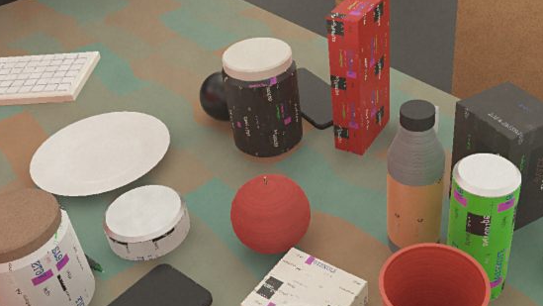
Say the depth of the box at x=359, y=68. Answer in a sentence. -> The estimated depth of the box at x=359, y=68 from the camera is 653 mm.
What is the Euclidean distance between the cup at x=434, y=300 and the box at x=359, y=68? Answer in a sentence. -> The direct distance between the cup at x=434, y=300 and the box at x=359, y=68 works out to 269 mm.
Tell which is farther away: the surface at x=160, y=161 or the cup at x=434, y=300. Answer in a sentence. -> Seen from the camera, of the surface at x=160, y=161 and the cup at x=434, y=300 the further one is the surface at x=160, y=161.
What's the z-distance of the surface at x=254, y=56 from the camera? Answer in a sentence. -> Seen from the camera, the surface at x=254, y=56 lies at a depth of 692 mm.
Give me the depth of the surface at x=539, y=178. Answer in a sentence. -> The distance from the camera to the surface at x=539, y=178 is 572 mm.
The surface at x=294, y=87 — depth? Answer in a sentence. -> From where the picture was taken, the surface at x=294, y=87 is about 706 mm away.
What's nearer the camera in this picture, the surface at x=72, y=64 or the surface at x=528, y=86? Answer in a sentence. -> Between the surface at x=72, y=64 and the surface at x=528, y=86, the one more in the foreground is the surface at x=72, y=64.
